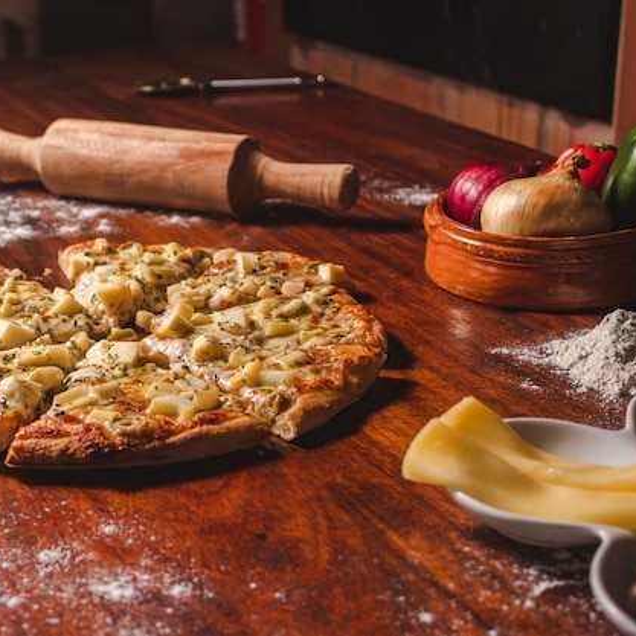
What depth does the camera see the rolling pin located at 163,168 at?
133.8 cm
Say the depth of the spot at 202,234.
131.5 cm
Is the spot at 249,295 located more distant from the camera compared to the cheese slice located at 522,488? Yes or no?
yes
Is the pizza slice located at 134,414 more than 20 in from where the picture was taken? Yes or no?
yes
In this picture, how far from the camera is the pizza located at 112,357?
106.0 cm
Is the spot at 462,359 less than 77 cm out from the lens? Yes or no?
no
